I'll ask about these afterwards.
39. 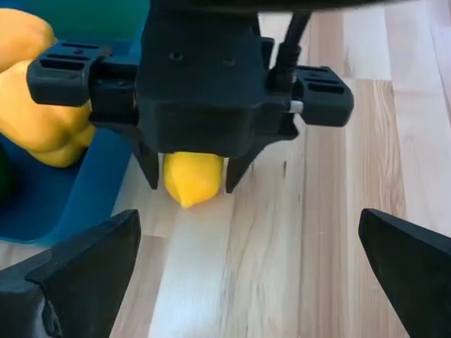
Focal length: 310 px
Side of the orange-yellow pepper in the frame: left.
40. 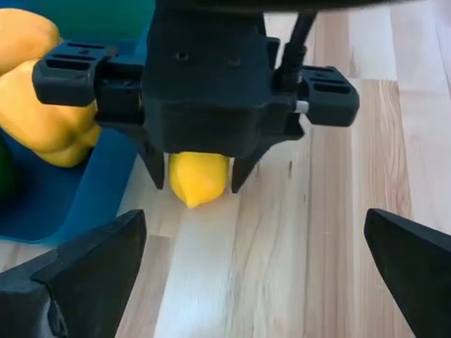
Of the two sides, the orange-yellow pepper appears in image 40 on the left.
